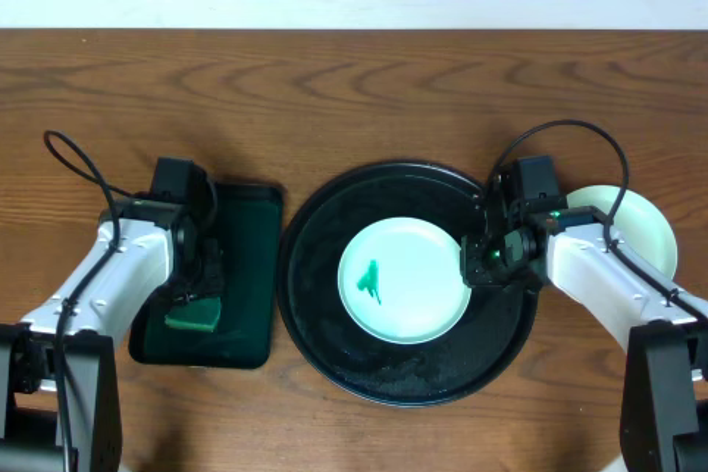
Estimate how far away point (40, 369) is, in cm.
48.4
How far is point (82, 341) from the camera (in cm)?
45.6
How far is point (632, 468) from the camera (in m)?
0.504
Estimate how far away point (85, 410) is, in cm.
44.7
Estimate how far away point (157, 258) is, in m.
0.606
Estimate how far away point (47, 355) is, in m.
0.476
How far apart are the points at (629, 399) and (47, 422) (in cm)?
41.9
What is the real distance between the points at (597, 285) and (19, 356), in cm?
46.3
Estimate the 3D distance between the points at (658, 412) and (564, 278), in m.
0.192
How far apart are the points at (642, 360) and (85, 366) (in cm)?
37.9
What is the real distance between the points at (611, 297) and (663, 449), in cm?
13.3
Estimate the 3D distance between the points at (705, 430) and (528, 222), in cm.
27.5
